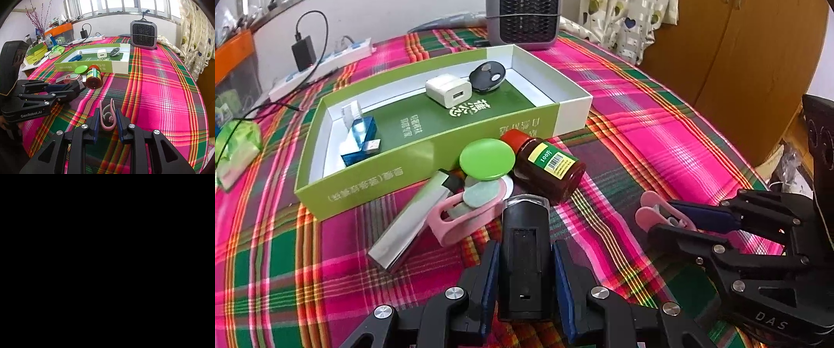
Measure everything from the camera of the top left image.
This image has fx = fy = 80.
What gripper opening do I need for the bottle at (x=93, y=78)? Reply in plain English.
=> 0.029 m wide.
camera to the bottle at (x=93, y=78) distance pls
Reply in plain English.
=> Estimated at 0.156 m.
